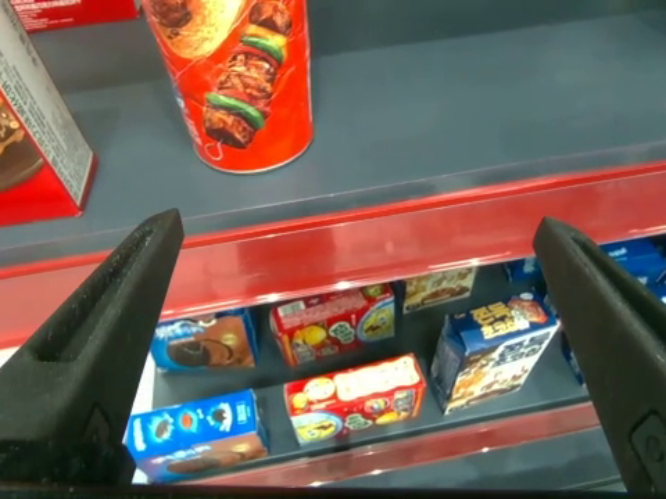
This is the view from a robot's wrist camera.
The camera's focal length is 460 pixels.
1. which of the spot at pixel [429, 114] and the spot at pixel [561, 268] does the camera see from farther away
That's the spot at pixel [429, 114].
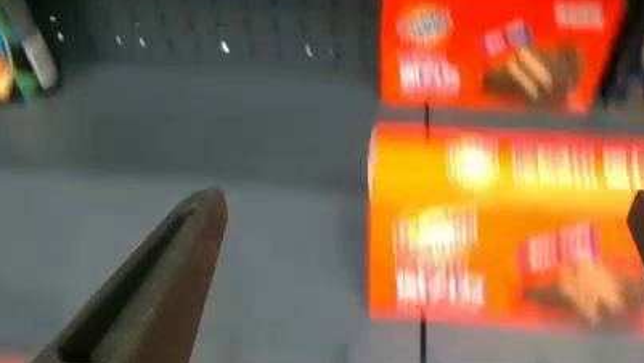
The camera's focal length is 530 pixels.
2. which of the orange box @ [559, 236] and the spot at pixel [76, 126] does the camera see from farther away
That's the spot at pixel [76, 126].
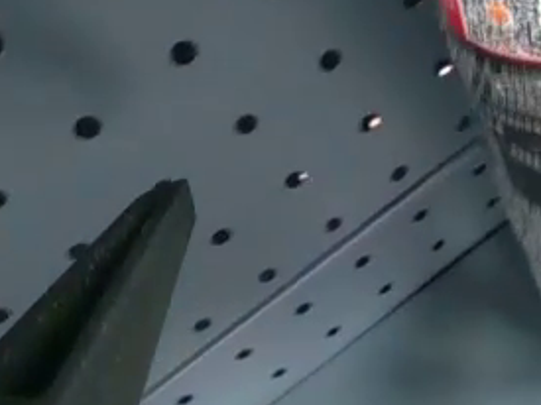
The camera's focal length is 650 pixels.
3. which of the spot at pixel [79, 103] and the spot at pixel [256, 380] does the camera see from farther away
That's the spot at pixel [256, 380].
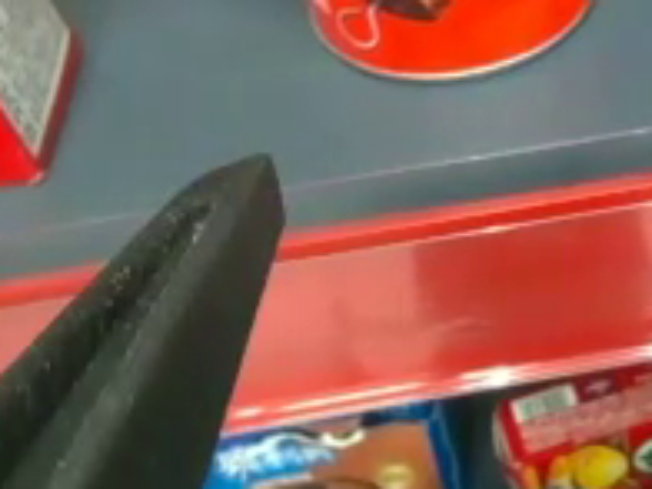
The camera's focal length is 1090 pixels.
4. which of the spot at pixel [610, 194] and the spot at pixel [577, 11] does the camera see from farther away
That's the spot at pixel [577, 11].
